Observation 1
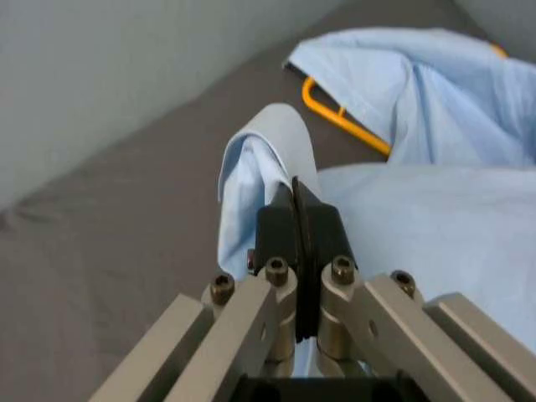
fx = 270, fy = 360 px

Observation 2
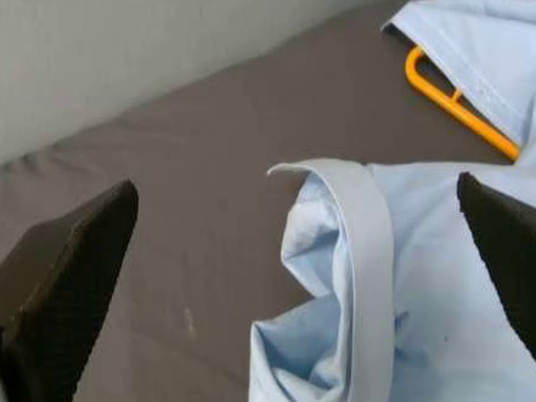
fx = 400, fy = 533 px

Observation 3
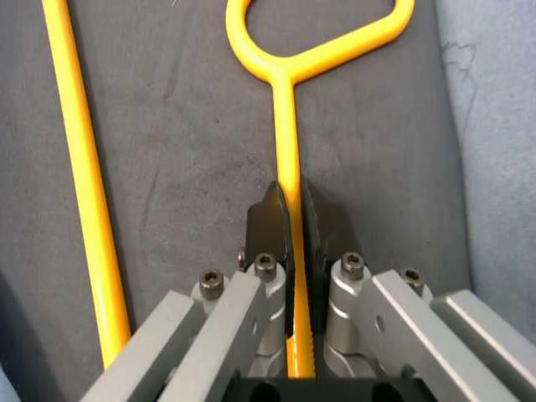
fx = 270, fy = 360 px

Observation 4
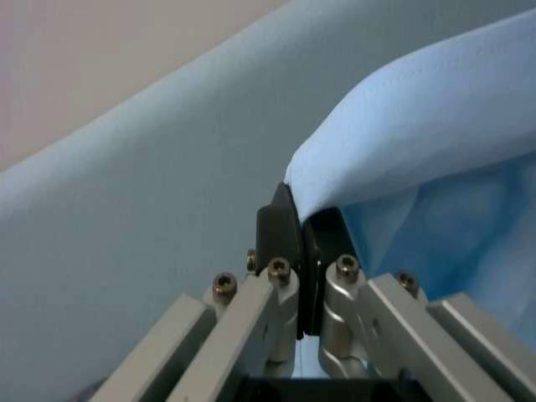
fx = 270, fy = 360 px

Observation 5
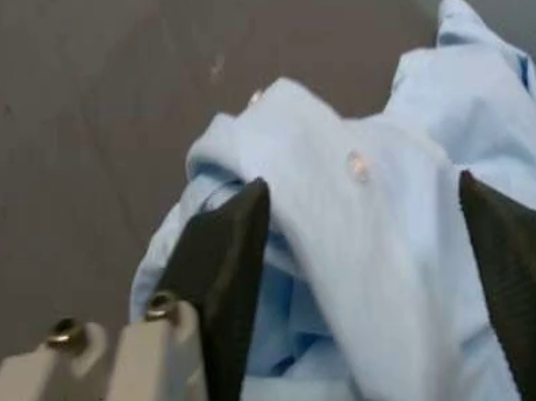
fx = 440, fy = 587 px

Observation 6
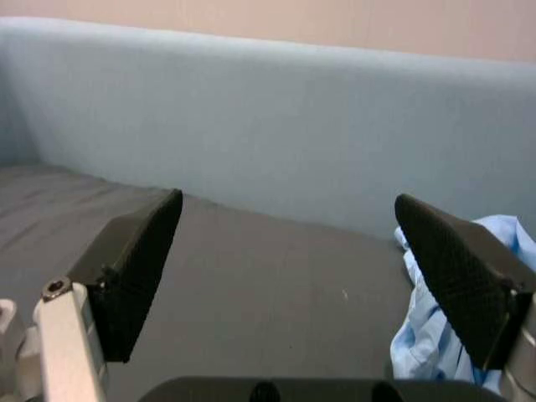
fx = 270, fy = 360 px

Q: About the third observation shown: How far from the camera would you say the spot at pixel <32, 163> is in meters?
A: about 0.142 m
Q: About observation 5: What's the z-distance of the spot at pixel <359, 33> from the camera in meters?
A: about 0.507 m
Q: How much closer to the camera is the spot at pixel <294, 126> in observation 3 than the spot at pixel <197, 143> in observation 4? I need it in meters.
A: 0.304 m
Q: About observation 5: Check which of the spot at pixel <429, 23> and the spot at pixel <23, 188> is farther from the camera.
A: the spot at pixel <429, 23>
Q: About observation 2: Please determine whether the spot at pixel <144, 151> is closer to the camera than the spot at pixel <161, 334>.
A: no
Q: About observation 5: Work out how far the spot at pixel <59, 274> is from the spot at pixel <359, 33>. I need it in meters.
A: about 0.365 m
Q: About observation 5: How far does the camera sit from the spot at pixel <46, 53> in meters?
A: about 0.385 m
